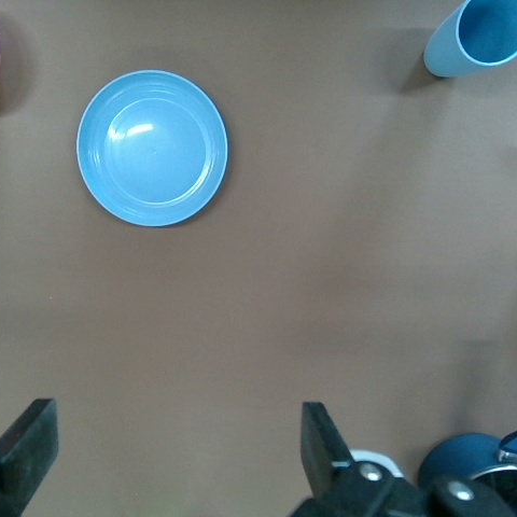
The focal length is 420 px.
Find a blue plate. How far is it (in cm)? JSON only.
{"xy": [151, 142], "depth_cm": 56.0}
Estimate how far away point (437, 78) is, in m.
0.532
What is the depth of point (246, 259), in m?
0.588
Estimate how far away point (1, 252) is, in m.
0.605
